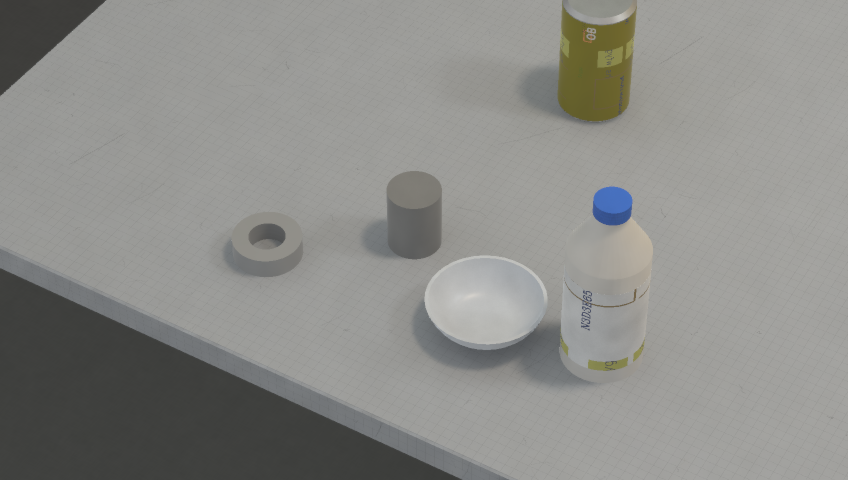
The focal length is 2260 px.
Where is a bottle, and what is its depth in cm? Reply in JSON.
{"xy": [606, 291], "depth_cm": 176.0}
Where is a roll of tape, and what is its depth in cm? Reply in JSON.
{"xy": [269, 257], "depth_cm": 191.2}
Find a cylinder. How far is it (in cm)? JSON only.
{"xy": [414, 214], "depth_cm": 189.9}
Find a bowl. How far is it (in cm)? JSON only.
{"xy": [486, 301], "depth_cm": 189.5}
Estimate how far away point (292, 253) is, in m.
1.916
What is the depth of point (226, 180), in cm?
200.8
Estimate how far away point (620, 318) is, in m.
1.783
